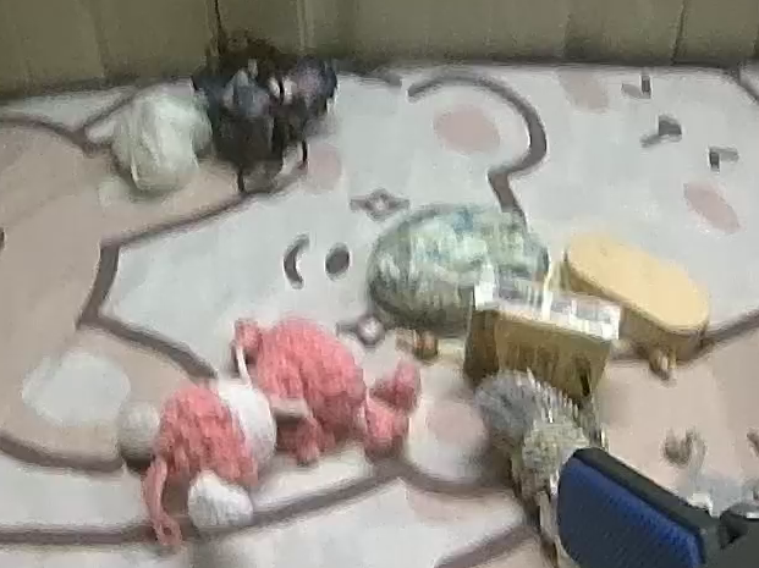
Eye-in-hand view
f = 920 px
> If this photo were rotated 90 degrees clockwise, would the pink crocheted doll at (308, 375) end up below or above the white yarn ball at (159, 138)?
Below.
> The arm sets a ruler down so it separates the white yarn ball from the pink crocheted doll. Which side of the ruler is the white yarn ball on in the image, left or right?
Left.
